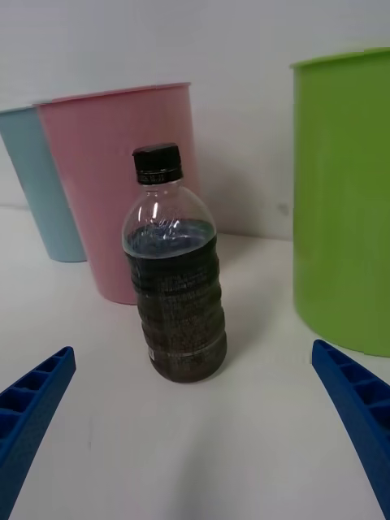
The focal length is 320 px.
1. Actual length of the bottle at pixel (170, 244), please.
18 cm
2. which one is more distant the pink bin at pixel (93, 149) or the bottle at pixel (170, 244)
The pink bin
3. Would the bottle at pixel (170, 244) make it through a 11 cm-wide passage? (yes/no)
Yes
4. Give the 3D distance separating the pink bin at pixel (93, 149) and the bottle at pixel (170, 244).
14 cm
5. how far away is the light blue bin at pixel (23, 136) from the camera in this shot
40 cm
